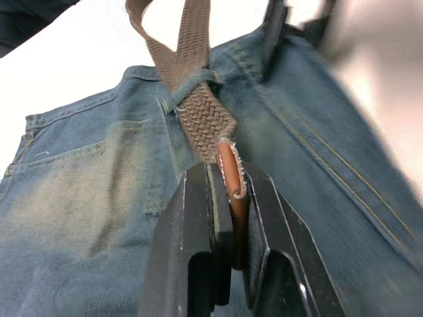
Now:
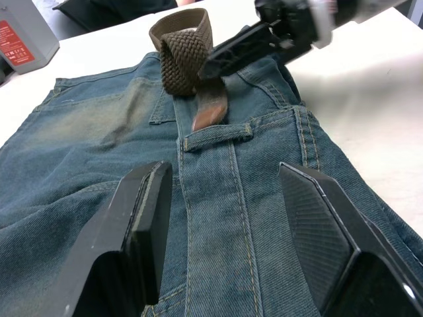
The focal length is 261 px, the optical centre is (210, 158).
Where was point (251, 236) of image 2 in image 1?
hidden
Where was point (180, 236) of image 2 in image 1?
hidden
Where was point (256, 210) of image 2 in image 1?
hidden
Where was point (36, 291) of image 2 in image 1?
out of view
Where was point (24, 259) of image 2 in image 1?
out of view
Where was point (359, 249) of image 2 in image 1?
on the gripper
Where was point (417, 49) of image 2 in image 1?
out of view
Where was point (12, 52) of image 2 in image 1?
out of view
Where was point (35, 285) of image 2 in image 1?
out of view
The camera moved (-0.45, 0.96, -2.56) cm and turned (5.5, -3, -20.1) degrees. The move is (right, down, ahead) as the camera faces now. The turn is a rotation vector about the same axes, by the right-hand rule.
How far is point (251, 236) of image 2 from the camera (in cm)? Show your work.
Same point in image 1: hidden, so can't triangulate
Depth by eye ~ 16.4 cm
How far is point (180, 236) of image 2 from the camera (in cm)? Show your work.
Same point in image 1: hidden, so can't triangulate
Depth by eye ~ 18.2 cm
